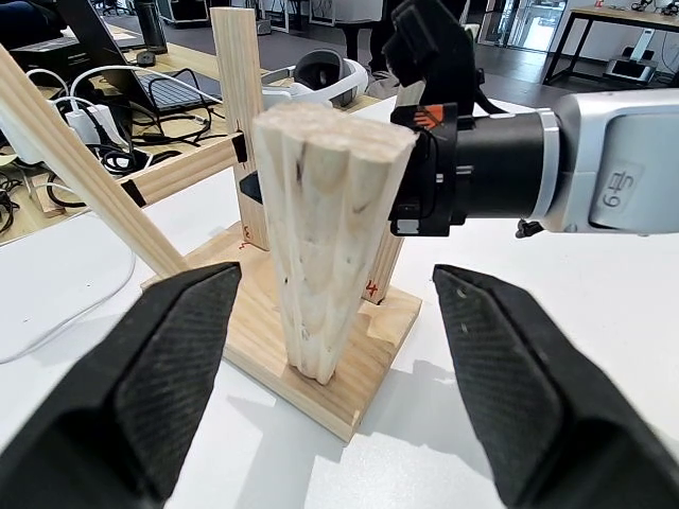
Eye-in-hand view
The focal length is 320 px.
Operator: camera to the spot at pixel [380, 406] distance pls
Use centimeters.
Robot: The depth is 25.4 centimeters.
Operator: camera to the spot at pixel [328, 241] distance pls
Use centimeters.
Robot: The depth is 11.3 centimeters.
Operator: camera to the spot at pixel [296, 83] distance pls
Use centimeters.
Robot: The depth is 69.9 centimeters.
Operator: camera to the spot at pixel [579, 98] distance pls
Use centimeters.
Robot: The depth is 12.7 centimeters.
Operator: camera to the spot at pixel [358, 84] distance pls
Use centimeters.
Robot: The depth is 73.3 centimeters.
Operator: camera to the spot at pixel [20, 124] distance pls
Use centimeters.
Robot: The depth is 12.8 centimeters.
